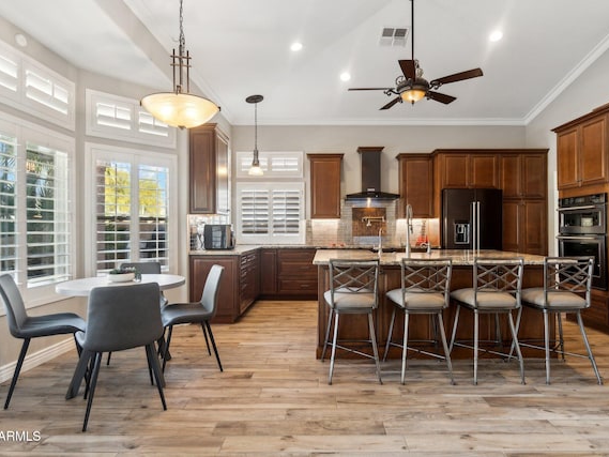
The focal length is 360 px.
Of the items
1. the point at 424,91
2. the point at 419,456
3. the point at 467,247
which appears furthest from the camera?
the point at 467,247

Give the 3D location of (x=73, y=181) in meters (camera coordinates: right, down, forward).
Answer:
(-2.43, -0.49, 3.78)

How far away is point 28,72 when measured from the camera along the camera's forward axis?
10.6ft

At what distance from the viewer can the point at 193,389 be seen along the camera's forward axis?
9.14 ft

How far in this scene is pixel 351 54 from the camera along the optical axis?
5.08 m

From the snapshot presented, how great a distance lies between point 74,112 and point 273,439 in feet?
12.2

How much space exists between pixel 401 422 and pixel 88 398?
2.07m

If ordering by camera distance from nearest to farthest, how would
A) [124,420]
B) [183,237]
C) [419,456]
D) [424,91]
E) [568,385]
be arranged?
[419,456] < [124,420] < [568,385] < [424,91] < [183,237]

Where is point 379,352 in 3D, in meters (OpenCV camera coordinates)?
(0.71, 1.17, 3.39)

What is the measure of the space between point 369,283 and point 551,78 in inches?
198

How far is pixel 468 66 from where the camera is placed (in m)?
5.40

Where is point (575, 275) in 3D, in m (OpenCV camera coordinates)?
(2.24, 0.39, 2.97)

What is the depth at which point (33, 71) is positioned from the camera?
3277mm

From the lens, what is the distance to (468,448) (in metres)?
2.03

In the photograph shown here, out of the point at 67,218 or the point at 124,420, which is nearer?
the point at 124,420

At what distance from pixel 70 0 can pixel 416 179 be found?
5.33 metres

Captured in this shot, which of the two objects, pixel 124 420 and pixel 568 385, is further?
pixel 568 385

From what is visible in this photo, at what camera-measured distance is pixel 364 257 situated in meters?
3.27

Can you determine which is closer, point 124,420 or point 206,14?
point 124,420

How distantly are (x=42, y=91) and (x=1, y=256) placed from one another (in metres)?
1.57

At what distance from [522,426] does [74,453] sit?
2659mm

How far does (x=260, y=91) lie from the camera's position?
5.65 meters

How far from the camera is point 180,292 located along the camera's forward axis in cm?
469
